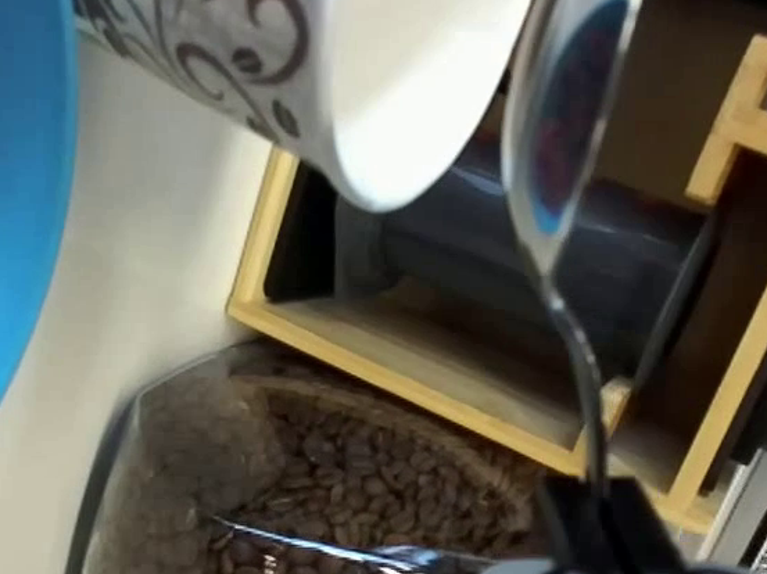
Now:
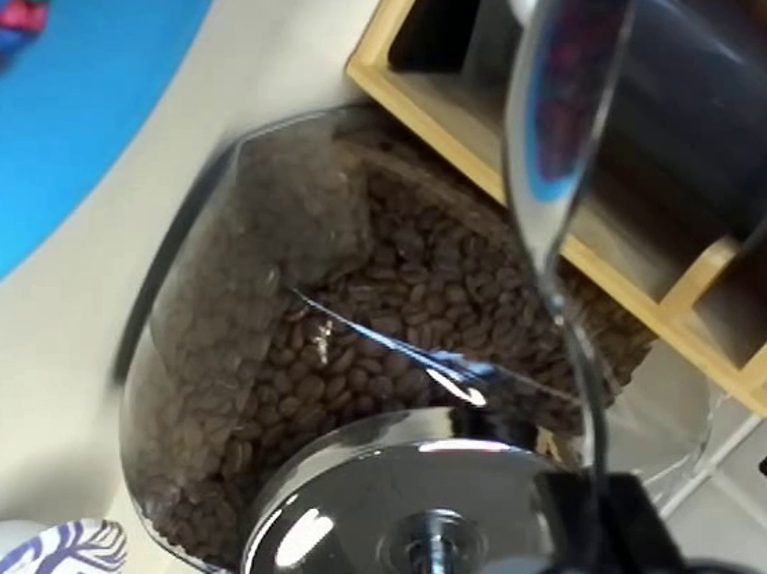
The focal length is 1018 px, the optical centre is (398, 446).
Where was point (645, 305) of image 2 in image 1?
[560, 456]
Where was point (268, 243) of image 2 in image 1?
[180, 480]
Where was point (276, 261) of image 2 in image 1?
[191, 494]
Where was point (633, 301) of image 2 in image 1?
[549, 455]
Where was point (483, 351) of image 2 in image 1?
[414, 534]
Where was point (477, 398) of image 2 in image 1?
out of view
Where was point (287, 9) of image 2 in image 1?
[156, 266]
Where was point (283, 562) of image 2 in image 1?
out of view
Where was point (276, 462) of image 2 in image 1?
out of view
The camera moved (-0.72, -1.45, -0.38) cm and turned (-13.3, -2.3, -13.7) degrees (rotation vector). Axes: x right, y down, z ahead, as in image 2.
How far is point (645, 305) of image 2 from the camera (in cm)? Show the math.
Match in image 1: (560, 456)
Lens distortion: small
Without the rotation = (560, 456) rotated by (13.3, 2.3, 13.7) degrees = (627, 262)
Disparity in y = 262 - 305 = -43 px
Pixels from centre = 262 - 446 = -184 px
Depth = (focal length * move down - pixels from centre * move ahead) / disparity = (1018 * (-1.45) - (-184) * (-0.38)) / (-43) = (-1476.1 - 69.92) / (-43) = -1546.02 / (-43) = 36.0 cm
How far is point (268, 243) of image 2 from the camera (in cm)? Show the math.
Match in image 1: (180, 480)
Lens distortion: small
Without the rotation = (180, 480) rotated by (13.3, 2.3, 13.7) degrees = (244, 195)
Disparity in y = 195 - 243 = -48 px
Pixels from centre = 195 - 446 = -251 px
Depth = (focal length * move down - pixels from centre * move ahead) / disparity = (1018 * (-1.45) - (-251) * (-0.38)) / (-48) = (-1476.1 - 95.38) / (-48) = -1571.48 / (-48) = 32.7 cm
